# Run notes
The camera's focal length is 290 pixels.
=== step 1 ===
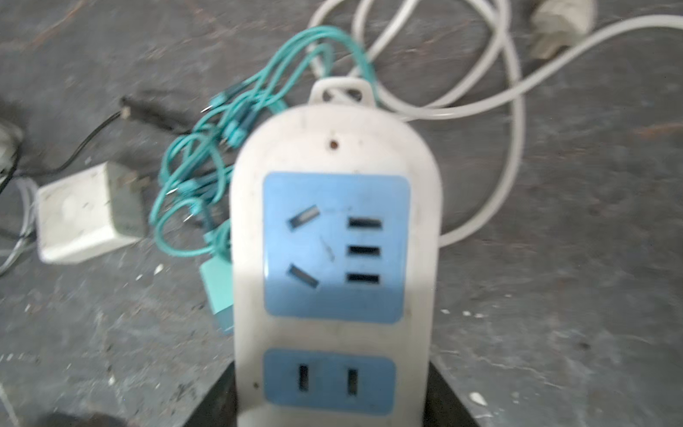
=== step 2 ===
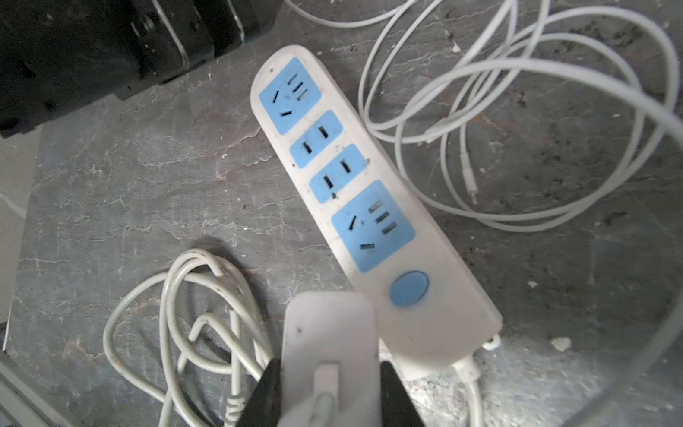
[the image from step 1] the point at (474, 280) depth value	19.5cm
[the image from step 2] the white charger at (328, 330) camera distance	8.8cm
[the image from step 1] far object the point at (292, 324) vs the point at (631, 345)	The point at (631, 345)
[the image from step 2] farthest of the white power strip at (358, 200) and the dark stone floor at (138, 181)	The dark stone floor
